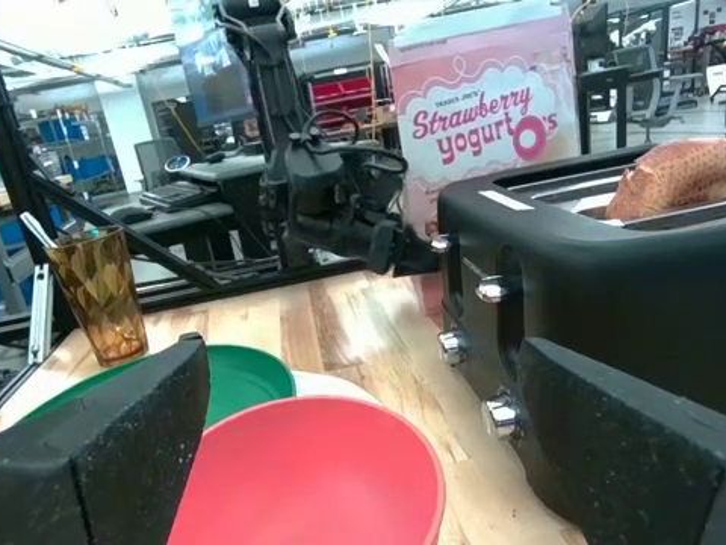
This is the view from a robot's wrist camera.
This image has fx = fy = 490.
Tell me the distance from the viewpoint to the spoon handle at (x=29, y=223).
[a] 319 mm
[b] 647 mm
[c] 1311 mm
[b] 647 mm
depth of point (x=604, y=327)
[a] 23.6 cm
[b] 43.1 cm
[a] 23.6 cm
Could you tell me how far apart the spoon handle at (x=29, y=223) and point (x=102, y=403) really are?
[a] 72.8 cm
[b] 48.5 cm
[a] 72.8 cm
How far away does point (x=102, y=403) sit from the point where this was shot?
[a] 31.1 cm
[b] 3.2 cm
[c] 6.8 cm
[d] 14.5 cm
[c] 6.8 cm
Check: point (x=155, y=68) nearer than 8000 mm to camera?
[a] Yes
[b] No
[a] Yes
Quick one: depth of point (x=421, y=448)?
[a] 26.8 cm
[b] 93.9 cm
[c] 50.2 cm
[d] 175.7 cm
[a] 26.8 cm
